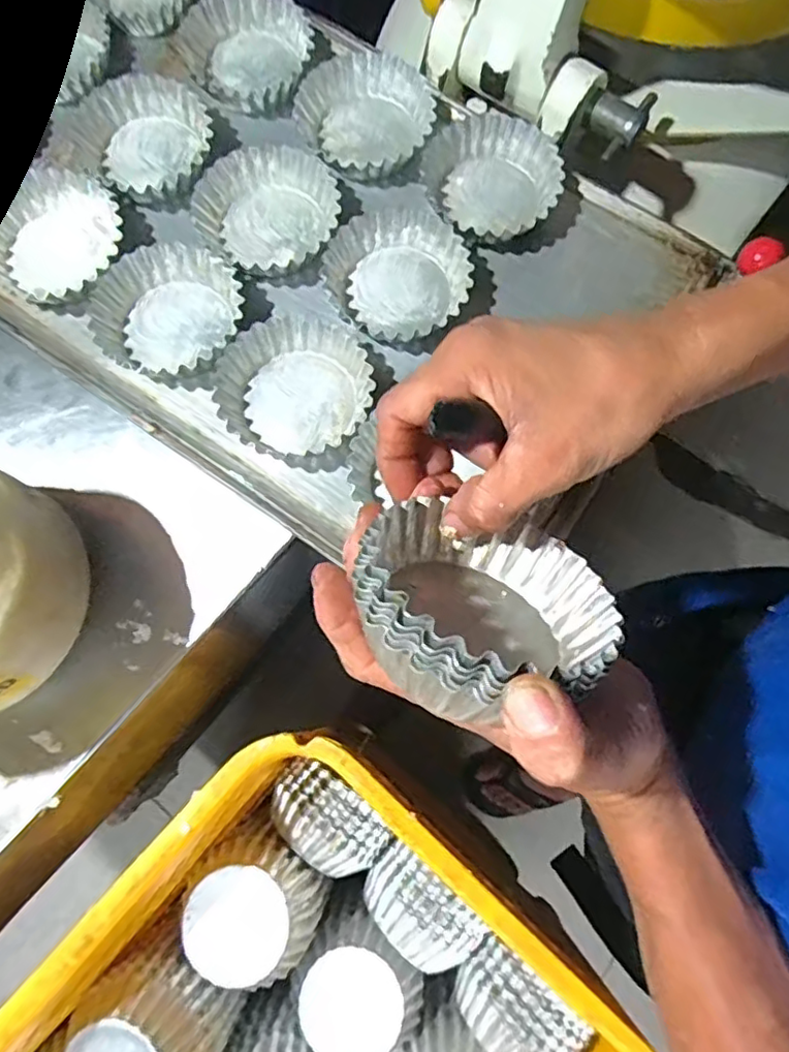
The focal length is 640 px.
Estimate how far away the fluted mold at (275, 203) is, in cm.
46.4
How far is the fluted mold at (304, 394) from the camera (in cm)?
42.1
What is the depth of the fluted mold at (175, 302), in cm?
43.7
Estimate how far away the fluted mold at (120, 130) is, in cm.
47.0
